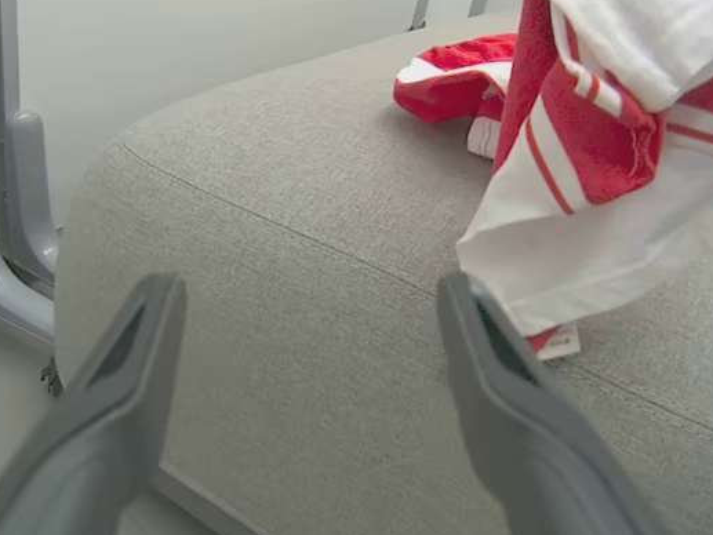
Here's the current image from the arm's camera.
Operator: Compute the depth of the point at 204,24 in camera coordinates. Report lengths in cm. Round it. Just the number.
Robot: 89
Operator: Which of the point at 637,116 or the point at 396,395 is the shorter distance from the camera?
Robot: point at 637,116
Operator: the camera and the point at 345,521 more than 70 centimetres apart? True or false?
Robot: false
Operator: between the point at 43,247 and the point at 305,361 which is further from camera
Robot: point at 43,247
